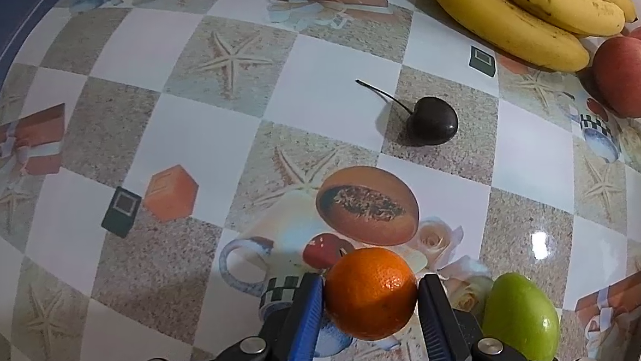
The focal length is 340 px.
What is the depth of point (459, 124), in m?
0.187
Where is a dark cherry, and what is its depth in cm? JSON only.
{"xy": [432, 120], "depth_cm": 16.5}
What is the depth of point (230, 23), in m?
0.179
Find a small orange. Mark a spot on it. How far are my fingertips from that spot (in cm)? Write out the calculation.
Where the fingertips would meet: pixel (365, 280), depth: about 13.1 cm
Small orange: pixel (371, 293), depth: about 11.1 cm
Forward = object depth - fingertip depth = 11.1 - 13.1 = -2.0 cm
Right of the fingertips: about 0.2 cm
Down from the fingertips: about -0.1 cm
Total distance = sqrt(forward^2 + right^2 + down^2) = sqrt((-2.0)^2 + 0.2^2 + (-0.1)^2) = 2.0 cm
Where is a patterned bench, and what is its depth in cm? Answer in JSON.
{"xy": [197, 114], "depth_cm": 16.1}
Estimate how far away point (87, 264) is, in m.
0.129
